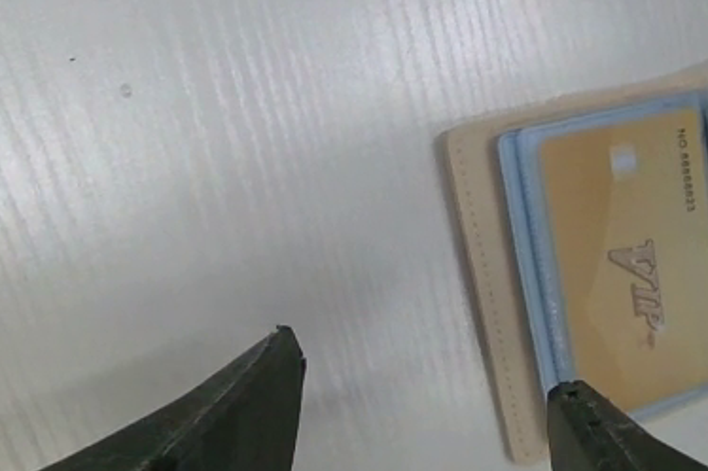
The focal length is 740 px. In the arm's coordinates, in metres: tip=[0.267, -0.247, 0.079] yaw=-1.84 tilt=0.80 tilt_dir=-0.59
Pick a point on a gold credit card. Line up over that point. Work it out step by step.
Gold credit card: pixel (625, 186)
Going straight down, the gripper lands at: (358, 344)
Offset right in the image ≈ 0.078 m
Offset up in the image ≈ 0.044 m
Image right, in the arm's axes = (cos(yaw), sin(yaw)) = (cos(-1.84), sin(-1.84)) = (-0.266, -0.964)
Image up, in the arm's axes = (-sin(yaw), cos(yaw)) = (0.964, -0.266)
Move = offset right × image right + offset up × image up = 0.078 × (-0.266, -0.964) + 0.044 × (0.964, -0.266) = (0.022, -0.087) m
Goal = tip + move = (0.267, -0.247) + (0.022, -0.087) = (0.289, -0.334) m
Distance to move = √(0.022² + (-0.087)²) = 0.090 m
Lined up before the move (within 0.02 m)? 0.090 ≥ 0.02, so no
